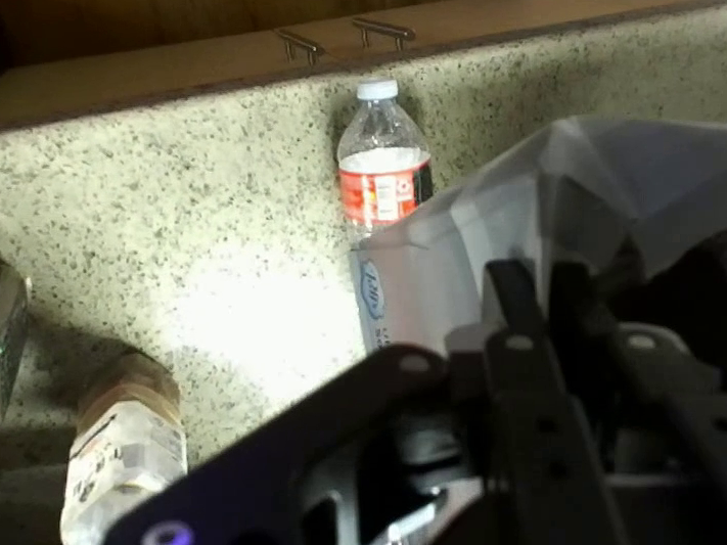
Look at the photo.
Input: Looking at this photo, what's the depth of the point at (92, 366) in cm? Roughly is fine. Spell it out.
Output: Fifty-five centimetres
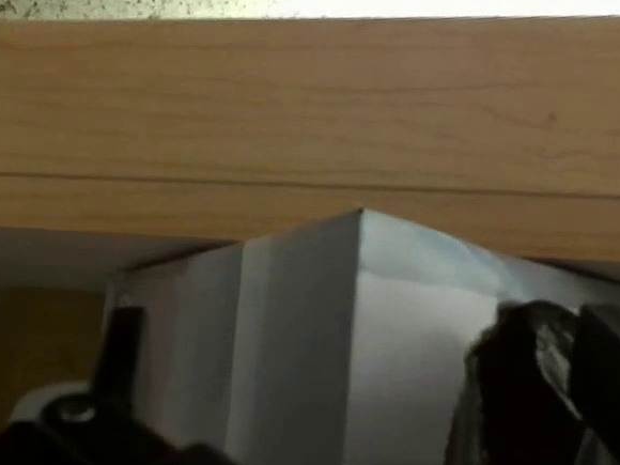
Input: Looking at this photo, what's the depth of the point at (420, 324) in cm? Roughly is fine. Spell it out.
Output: Seventeen centimetres
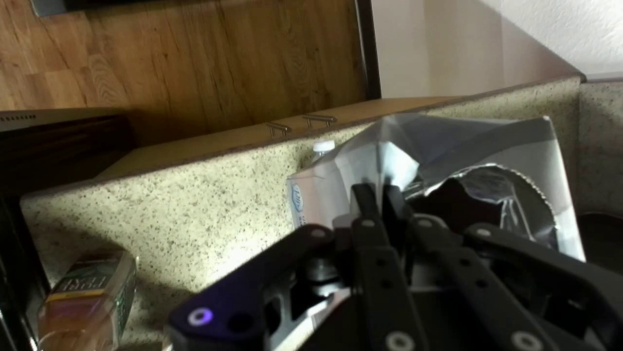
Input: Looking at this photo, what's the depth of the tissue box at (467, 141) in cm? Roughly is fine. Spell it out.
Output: Seventeen centimetres
